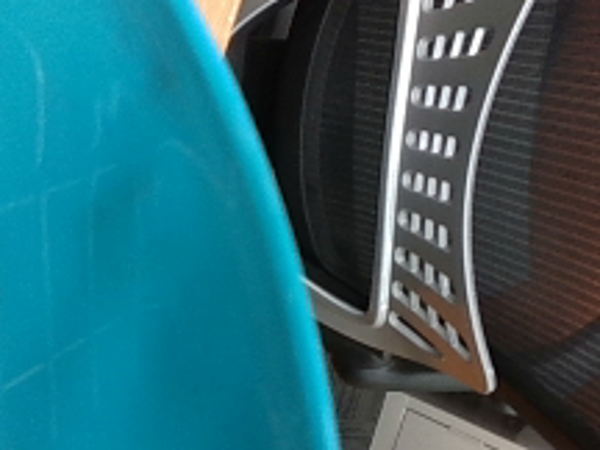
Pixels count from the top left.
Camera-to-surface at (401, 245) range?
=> 78.7 centimetres.
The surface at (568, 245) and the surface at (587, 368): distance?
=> 10.0 centimetres.
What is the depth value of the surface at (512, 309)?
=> 72.3 centimetres.
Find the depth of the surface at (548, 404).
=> 73.0 centimetres.
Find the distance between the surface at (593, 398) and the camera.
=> 68.3 centimetres.
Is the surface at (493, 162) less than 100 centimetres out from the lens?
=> Yes.
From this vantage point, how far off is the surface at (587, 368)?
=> 67.7 centimetres.
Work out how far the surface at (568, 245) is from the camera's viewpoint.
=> 66.1 centimetres.
